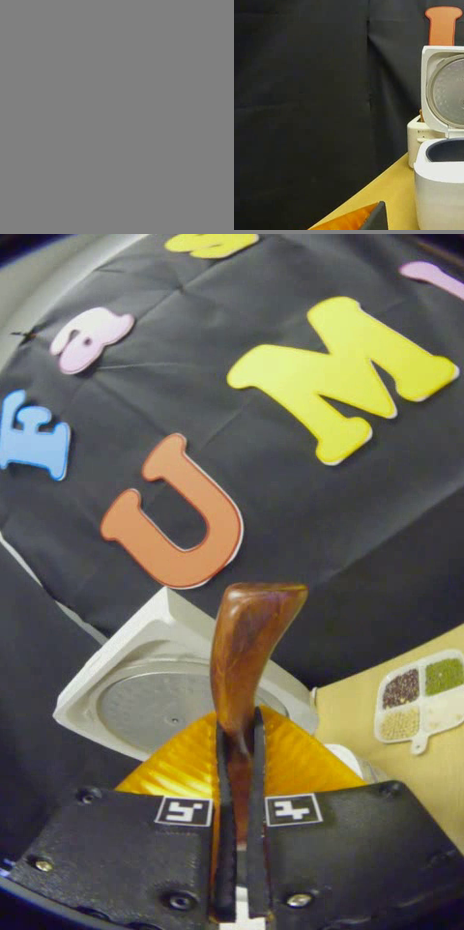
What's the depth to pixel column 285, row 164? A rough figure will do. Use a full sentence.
By my estimate, pixel column 285, row 164 is 87 centimetres from the camera.

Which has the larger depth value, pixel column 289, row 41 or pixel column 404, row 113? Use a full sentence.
Ranking pixel column 289, row 41 and pixel column 404, row 113 by depth, the farther comes out as pixel column 404, row 113.

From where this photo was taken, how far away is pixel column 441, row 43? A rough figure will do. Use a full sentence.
The estimated depth of pixel column 441, row 43 from the camera is 89 centimetres.

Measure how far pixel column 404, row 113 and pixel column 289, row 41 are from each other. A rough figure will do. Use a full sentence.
The direct distance between pixel column 404, row 113 and pixel column 289, row 41 works out to 60 centimetres.

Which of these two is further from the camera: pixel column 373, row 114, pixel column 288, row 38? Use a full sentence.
Checking pixel column 373, row 114 against pixel column 288, row 38, the farther from the camera turns out to be pixel column 373, row 114.

